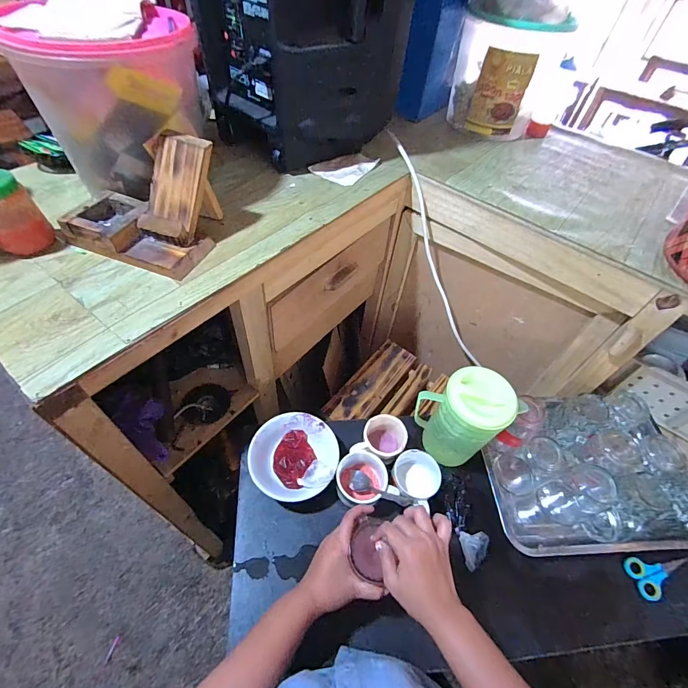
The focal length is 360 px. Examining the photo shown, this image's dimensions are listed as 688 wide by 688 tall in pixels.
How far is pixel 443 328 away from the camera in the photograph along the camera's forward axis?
1.04 metres

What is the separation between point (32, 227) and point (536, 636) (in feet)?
3.20

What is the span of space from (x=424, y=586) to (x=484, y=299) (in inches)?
26.25

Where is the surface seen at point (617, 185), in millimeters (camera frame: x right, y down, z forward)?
(625, -362, 825)

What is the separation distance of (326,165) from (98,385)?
0.65m

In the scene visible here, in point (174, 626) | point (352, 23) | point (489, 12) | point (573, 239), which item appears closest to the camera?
point (352, 23)

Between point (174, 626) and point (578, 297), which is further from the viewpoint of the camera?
point (174, 626)

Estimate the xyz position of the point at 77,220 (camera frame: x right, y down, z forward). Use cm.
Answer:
(-39.2, -18.2, 53.1)

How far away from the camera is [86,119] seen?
20.45 inches

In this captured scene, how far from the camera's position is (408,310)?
1065mm

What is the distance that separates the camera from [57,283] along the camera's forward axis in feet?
1.67

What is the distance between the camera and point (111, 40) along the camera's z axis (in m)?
0.45

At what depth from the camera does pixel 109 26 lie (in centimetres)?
48.8

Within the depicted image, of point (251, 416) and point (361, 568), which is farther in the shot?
point (251, 416)

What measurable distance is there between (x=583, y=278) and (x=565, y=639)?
2.033 ft

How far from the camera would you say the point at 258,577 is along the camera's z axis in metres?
0.57

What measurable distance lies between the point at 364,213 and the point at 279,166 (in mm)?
198

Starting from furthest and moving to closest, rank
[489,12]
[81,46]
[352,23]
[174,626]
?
[174,626] > [489,12] > [352,23] > [81,46]

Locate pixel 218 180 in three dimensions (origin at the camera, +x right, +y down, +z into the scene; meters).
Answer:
(-0.248, -0.323, 0.710)

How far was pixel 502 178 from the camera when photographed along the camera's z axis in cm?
80.8

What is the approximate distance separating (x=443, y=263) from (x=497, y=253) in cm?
13.7

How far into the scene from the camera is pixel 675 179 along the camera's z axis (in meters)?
0.88

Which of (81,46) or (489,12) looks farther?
(489,12)
